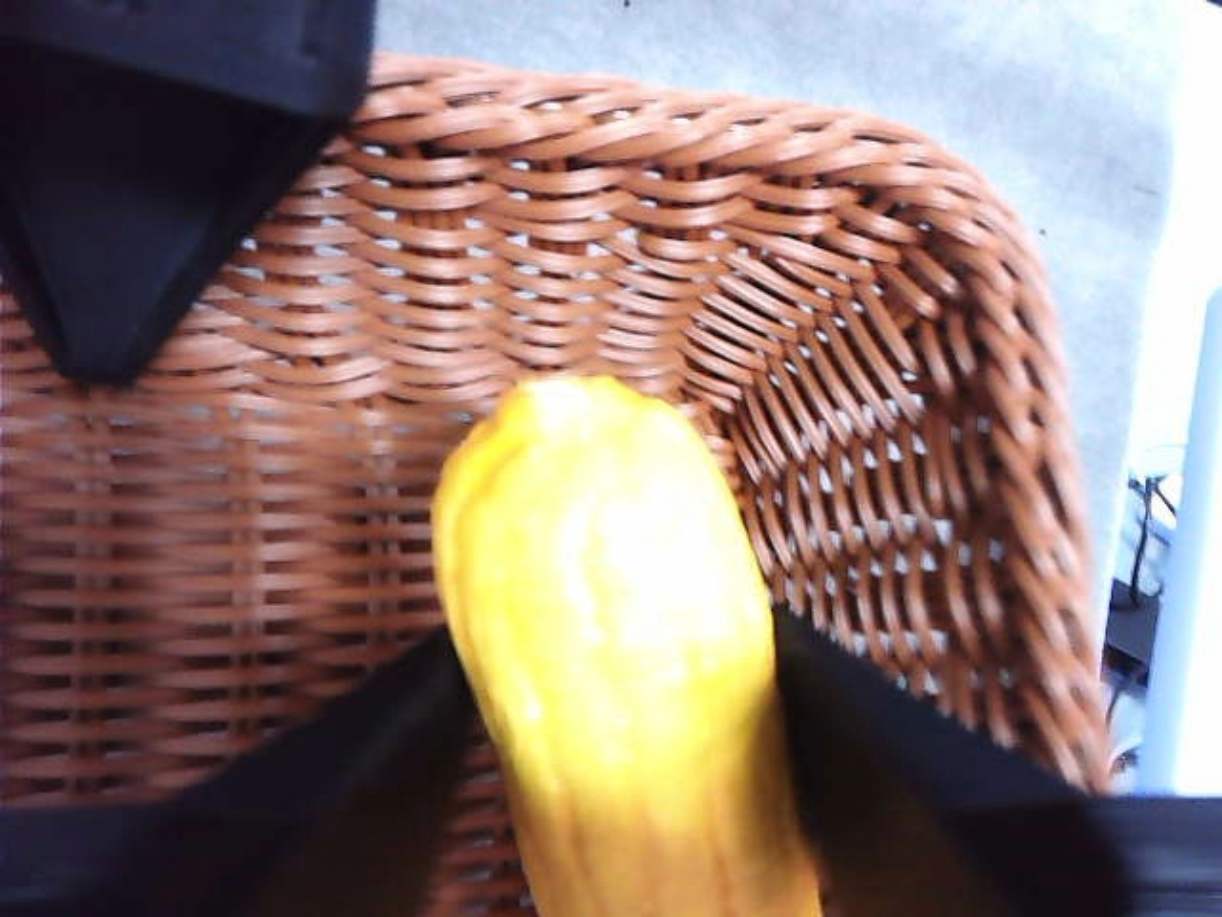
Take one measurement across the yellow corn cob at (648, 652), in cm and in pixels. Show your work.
Real span ~ 3.8 cm
Opposite edges: (472, 684), (771, 631)
Apparent span = sqrt((771 - 472)**2 + (684 - 631)**2) = 304 px
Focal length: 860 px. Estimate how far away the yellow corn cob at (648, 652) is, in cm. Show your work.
Depth = focal length * real span / apparent span = 860 * 3.8 / 304 = 10.8 cm
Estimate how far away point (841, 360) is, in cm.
19.2
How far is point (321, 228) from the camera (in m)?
0.17
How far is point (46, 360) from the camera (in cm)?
17.5
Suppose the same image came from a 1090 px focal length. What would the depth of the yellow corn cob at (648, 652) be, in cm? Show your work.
Depth = focal length * real span / apparent span = 1090 * 3.8 / 304 = 13.6 cm
